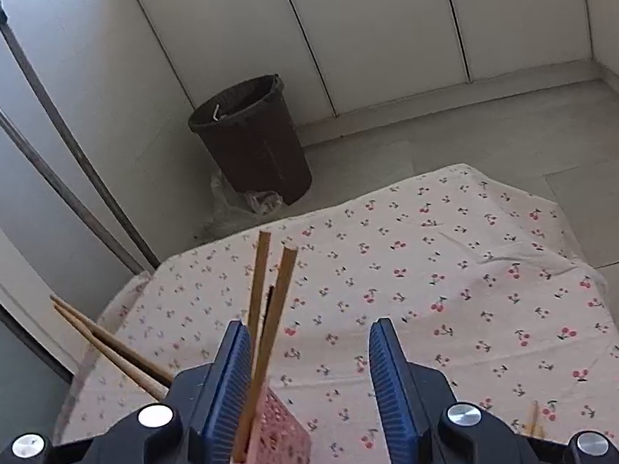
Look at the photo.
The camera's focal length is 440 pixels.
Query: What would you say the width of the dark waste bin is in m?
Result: 0.215
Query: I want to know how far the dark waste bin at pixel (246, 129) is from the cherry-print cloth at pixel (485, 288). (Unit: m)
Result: 0.722
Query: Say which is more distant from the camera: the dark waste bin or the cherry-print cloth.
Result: dark waste bin
